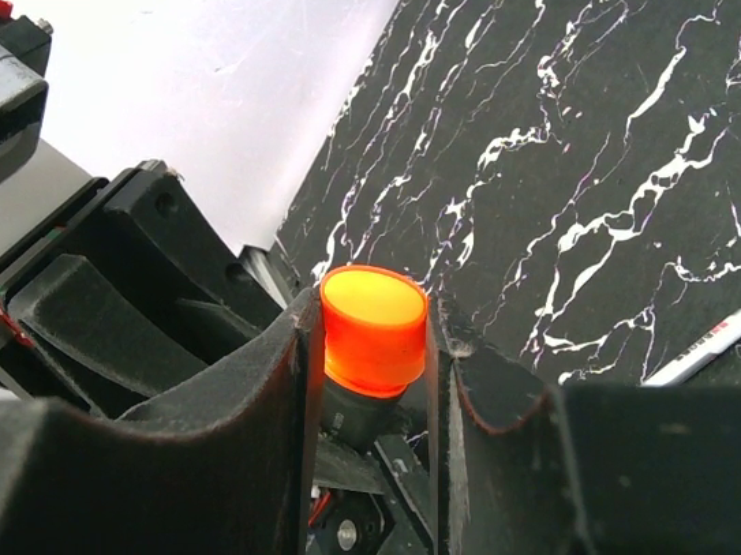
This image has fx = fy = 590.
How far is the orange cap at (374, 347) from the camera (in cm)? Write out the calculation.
Actual span ≈ 3.2 cm
Opposite edges: (374, 267), (374, 397)
Span in the image = 397 - 267 = 130 px
Distance from the camera = focal length × actual span / span in the image = 590 × 3.2 / 130 = 14.5 cm
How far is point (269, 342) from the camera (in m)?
0.105
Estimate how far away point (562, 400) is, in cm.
3.5
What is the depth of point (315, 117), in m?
0.656
